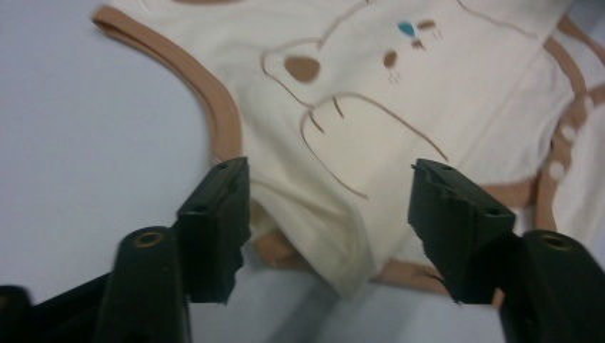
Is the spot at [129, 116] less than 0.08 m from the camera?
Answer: no
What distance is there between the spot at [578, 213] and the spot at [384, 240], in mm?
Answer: 97 mm
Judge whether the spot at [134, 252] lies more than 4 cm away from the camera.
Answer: yes
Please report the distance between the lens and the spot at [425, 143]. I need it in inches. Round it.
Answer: 6 in
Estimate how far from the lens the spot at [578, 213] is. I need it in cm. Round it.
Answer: 15 cm
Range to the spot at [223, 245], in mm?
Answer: 75 mm
